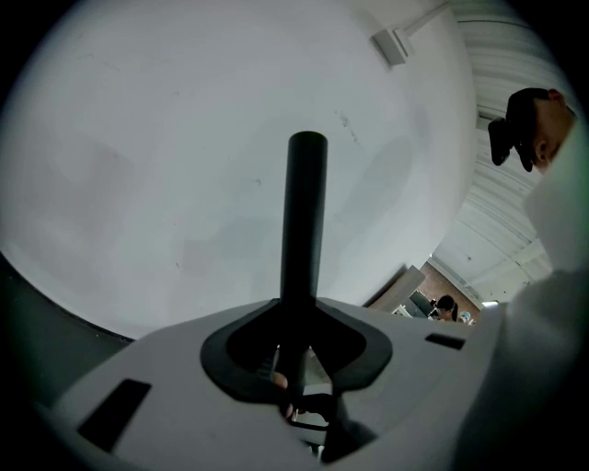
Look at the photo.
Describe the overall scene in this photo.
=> A fisheye view shows a pale wall filling much of the frame, with a black upright cylinder on a dark base in front of it, mounted on a light-colored surface. On the right, a person wearing a dark cap or headgear leans into view beneath a ribbed pale ceiling. Another dark-haired person is visible farther back at the lower right.
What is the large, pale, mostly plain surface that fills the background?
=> A wall
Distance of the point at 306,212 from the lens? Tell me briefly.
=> About 8.4 centimetres.
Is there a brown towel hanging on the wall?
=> No, there is no brown towel on the wall.
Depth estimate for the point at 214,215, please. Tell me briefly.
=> I'd estimate 22.3 centimetres.
